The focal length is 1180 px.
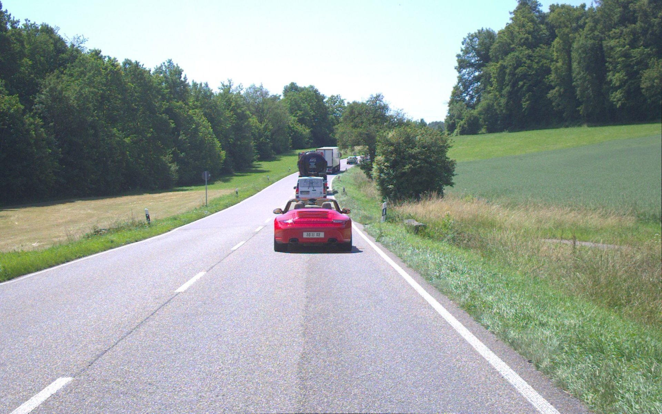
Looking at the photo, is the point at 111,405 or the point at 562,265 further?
the point at 562,265

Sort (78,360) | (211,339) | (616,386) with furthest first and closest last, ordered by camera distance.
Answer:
(211,339) > (78,360) > (616,386)

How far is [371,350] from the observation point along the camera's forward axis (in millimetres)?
11343

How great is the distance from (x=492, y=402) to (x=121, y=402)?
2712 mm

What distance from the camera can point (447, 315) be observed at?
14517 millimetres

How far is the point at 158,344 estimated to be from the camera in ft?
38.9

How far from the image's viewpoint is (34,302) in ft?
56.8

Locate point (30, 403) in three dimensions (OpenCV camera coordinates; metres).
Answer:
(-2.20, 1.47, 8.71)

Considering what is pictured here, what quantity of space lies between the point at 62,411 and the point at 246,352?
313 cm

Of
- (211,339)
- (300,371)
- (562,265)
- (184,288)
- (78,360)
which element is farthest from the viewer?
(562,265)

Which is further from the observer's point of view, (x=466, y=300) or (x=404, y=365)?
(x=466, y=300)

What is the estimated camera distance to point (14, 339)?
12.7m

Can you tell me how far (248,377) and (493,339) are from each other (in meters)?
3.44

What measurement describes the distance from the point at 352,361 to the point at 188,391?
201 cm

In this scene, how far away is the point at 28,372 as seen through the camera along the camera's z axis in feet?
33.5

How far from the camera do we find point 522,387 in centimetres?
929

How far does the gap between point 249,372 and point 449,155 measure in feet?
221

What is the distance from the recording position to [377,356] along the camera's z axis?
35.9 ft

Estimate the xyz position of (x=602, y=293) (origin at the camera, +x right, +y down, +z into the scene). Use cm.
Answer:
(519, 170, 2239)

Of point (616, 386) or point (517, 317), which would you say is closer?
point (616, 386)

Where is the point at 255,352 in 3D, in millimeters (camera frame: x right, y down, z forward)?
(-695, 1411, 11202)

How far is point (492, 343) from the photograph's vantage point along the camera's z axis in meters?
11.9

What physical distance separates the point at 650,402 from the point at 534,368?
277 cm
